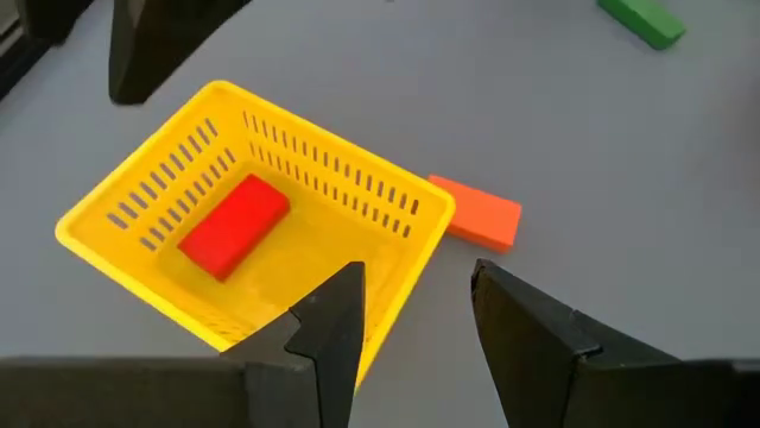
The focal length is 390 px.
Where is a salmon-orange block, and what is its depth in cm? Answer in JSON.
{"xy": [476, 214], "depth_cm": 23.6}
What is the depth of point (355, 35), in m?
0.32
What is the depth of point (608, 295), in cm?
23.2
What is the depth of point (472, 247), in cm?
24.3
